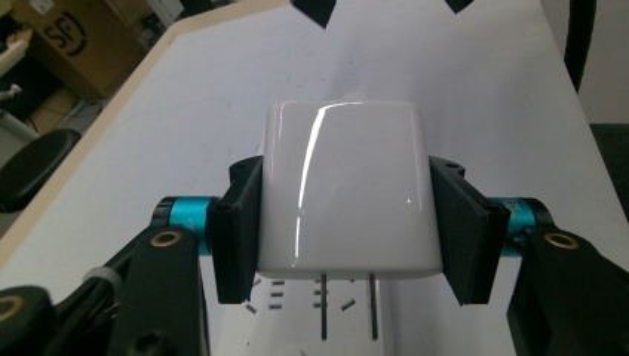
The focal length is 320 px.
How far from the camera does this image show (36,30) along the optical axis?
6.016ft

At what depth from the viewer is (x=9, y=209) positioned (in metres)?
0.921

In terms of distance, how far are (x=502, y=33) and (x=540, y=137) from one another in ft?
0.393

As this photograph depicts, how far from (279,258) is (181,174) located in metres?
0.267

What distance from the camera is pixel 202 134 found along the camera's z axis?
0.341m

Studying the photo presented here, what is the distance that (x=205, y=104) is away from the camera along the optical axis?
37.6 centimetres

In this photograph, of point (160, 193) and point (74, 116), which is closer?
point (160, 193)

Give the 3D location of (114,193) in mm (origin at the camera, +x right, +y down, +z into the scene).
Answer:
(-209, 16, 335)

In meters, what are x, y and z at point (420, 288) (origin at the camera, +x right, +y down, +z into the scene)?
(0.059, 0.061, 0.178)

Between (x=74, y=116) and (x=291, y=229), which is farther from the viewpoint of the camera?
(x=74, y=116)

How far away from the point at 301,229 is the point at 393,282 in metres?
0.127

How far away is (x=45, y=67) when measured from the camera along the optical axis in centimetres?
205.5

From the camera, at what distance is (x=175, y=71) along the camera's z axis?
1.503 ft

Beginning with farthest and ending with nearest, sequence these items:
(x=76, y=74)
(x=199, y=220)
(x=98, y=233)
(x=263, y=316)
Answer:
(x=76, y=74) → (x=98, y=233) → (x=263, y=316) → (x=199, y=220)

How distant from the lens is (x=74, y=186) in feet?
1.216

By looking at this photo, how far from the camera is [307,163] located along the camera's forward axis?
0.277 feet

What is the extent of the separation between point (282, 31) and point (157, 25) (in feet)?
8.884

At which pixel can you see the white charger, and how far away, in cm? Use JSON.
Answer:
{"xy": [349, 193], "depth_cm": 8.1}
